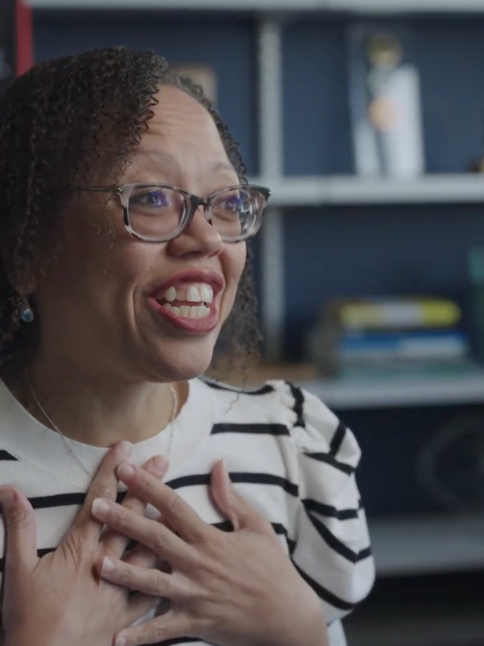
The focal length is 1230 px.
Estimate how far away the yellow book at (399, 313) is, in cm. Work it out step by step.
Edges: (336, 313), (461, 313)
True span ≈ 28.9 cm
Span in the image = 461 - 336 = 125 px
Depth = focal length · true span / span in the image = 1230 · 28.9 / 125 = 284.4 cm
